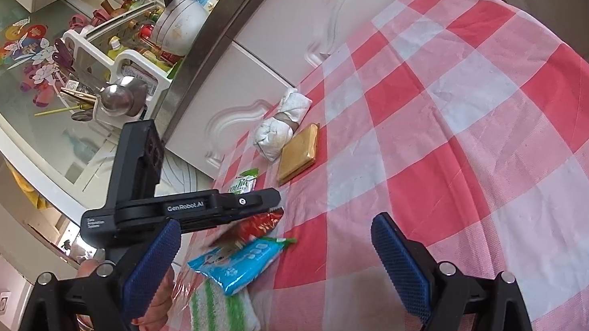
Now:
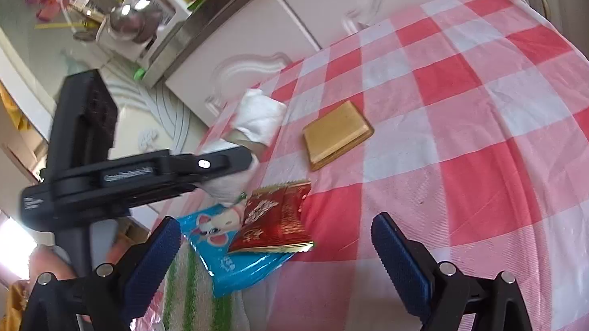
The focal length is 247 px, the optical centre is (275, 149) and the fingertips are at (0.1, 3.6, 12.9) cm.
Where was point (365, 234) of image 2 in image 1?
[332, 257]
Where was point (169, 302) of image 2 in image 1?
[196, 330]
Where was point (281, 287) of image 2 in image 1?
[273, 311]
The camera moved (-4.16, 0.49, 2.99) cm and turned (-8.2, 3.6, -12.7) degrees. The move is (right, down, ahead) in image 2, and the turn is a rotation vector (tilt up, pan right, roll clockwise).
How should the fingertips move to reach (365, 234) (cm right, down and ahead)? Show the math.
Match in image 1: (332, 257)
Lens distortion: too large to triangulate
Depth: about 13.8 cm
Right of the camera: about 5.6 cm
Down from the camera: about 5.2 cm
From the fingertips = (right, down, depth) - fingertips = (5.6, 5.2, 13.8) - (0.1, 3.6, 12.9) = (5.5, 1.6, 0.9) cm
Between the fingers? no
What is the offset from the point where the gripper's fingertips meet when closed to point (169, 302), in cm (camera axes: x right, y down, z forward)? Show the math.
Match in image 1: (196, 330)
Lens distortion: too large to triangulate
Depth: about 17.6 cm
Right of the camera: about -9.6 cm
Down from the camera: about 13.9 cm
From the fingertips = (right, down, depth) - fingertips = (-9.6, 13.9, 17.6) - (0.1, 3.6, 12.9) = (-9.7, 10.3, 4.7) cm
Between the fingers? no
